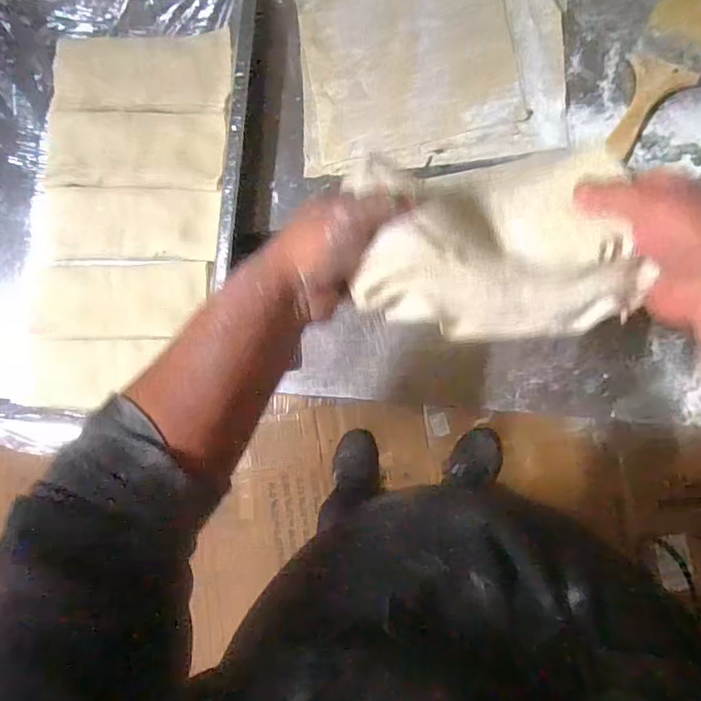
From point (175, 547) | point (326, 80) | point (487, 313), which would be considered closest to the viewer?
point (175, 547)

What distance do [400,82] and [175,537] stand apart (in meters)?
0.558

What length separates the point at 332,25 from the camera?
2.064 feet

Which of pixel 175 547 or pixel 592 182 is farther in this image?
pixel 592 182

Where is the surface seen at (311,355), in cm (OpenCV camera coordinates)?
(-4.6, 0.6, 59.8)

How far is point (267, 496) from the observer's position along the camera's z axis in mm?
1367

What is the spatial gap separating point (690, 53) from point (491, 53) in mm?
195

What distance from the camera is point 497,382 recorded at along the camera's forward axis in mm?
584

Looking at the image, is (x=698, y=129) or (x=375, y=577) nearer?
(x=375, y=577)

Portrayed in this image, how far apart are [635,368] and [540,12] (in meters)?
0.401

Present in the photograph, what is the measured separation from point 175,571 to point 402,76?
58.1 centimetres

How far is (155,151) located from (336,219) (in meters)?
0.395

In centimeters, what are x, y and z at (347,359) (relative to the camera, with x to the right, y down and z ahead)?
(-0.5, 1.1, 59.8)

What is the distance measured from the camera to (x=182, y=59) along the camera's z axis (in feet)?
2.062

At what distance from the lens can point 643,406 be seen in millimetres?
568

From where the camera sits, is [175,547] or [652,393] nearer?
[175,547]

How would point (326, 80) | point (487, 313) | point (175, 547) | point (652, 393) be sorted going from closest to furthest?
point (175, 547), point (487, 313), point (652, 393), point (326, 80)

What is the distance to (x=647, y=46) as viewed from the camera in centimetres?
59.1

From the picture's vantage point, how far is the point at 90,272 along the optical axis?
0.602 m

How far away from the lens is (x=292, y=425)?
1396 mm

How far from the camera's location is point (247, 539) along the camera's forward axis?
130.6 centimetres

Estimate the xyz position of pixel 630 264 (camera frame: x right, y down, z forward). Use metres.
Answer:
(0.190, -0.057, 0.377)

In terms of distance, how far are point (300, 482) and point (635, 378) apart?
3.232 feet
